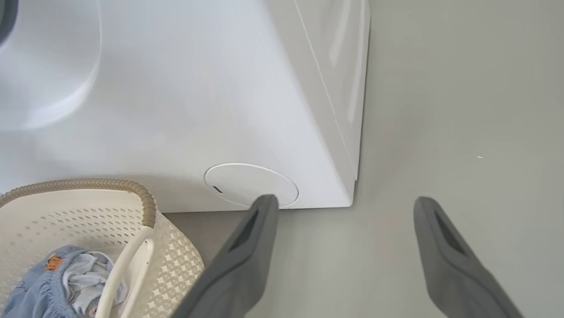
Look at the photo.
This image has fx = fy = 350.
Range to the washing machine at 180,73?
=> About 27.0 cm
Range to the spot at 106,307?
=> About 29.3 cm
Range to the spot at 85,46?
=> About 28.2 cm
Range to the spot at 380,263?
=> About 37.8 cm
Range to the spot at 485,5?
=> About 52.6 cm
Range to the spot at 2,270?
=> About 48.2 cm
